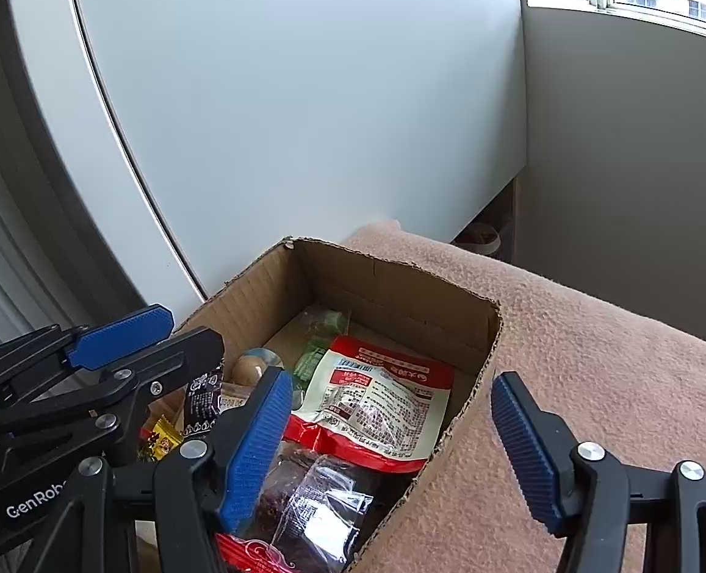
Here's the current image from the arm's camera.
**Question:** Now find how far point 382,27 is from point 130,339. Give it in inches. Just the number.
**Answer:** 13.3

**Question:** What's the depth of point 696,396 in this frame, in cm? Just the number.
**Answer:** 15.7

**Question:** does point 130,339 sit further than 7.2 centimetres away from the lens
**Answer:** Yes

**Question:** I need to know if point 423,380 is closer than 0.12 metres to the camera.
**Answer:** No

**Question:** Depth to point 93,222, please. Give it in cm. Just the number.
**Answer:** 18.9

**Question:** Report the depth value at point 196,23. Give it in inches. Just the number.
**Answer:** 7.4

